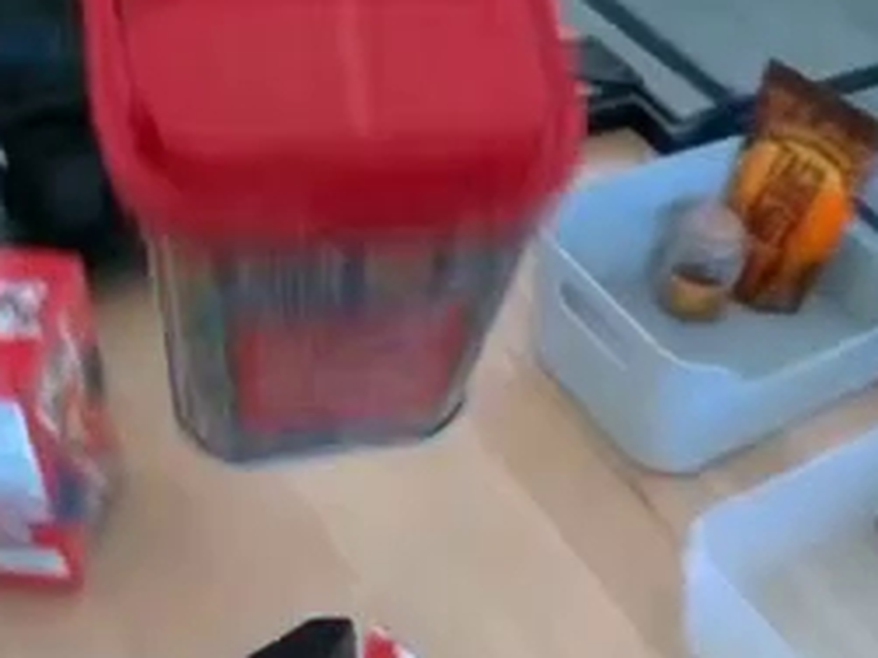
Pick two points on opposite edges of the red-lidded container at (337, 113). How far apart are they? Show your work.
Actual span ≈ 4.8 cm
Opposite edges: (105, 163), (578, 114)
Span in pixels = √((578 - 105)² + (163 - 114)²) = 476 px
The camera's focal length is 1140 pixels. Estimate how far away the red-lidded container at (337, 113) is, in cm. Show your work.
Depth = focal length · actual span / span in pixels = 1140 · 4.8 / 476 = 11.5 cm
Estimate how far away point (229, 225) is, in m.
0.116
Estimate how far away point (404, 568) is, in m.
0.504
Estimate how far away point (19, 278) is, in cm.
41.3
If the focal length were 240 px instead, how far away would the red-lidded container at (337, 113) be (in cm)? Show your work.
Depth = focal length · actual span / span in pixels = 240 · 4.8 / 476 = 2.4 cm
